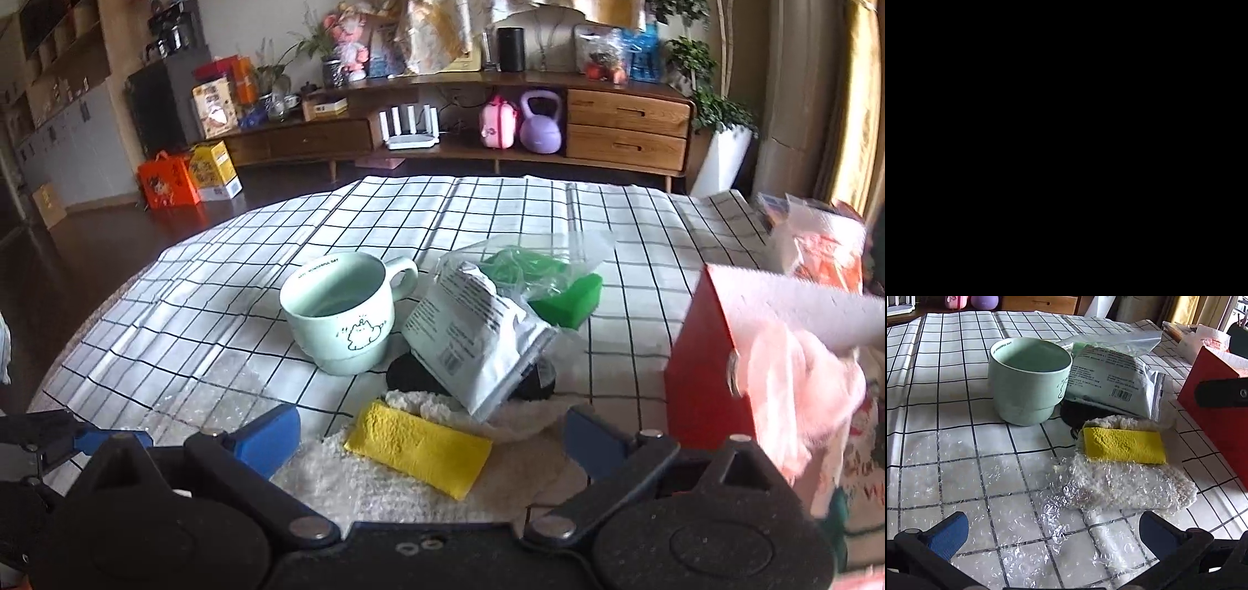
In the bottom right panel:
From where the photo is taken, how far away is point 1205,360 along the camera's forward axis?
0.36 metres

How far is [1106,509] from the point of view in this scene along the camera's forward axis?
233 mm

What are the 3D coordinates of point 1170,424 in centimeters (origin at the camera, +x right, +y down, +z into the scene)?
(12.7, -2.3, 31.2)

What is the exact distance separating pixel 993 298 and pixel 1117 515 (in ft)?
5.35

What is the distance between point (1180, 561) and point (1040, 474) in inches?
7.43

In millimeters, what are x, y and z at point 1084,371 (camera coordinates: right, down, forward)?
(21, -89, 323)

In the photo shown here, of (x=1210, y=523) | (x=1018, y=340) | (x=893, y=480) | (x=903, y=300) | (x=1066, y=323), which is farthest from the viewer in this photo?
(x=903, y=300)

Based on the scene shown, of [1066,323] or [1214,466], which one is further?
[1066,323]

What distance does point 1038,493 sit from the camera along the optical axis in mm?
235

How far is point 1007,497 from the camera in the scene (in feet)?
0.74

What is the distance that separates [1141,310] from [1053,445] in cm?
185.6

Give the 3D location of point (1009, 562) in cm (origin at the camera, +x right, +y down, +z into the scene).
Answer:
(-4.3, 8.9, 18.3)

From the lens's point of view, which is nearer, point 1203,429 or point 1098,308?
point 1203,429

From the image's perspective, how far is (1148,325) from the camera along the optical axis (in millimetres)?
715

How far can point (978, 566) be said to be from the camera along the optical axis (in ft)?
0.57

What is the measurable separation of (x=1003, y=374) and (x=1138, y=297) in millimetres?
1871

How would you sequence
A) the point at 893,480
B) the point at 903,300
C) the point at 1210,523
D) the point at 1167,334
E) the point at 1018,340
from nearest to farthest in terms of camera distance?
1. the point at 893,480
2. the point at 1210,523
3. the point at 1018,340
4. the point at 1167,334
5. the point at 903,300

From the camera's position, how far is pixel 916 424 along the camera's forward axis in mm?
260

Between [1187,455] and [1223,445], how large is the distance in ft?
0.25

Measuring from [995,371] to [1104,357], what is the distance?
14.1cm

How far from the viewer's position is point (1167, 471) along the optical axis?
27.4cm

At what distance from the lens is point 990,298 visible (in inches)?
56.52

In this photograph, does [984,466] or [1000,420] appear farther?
[1000,420]
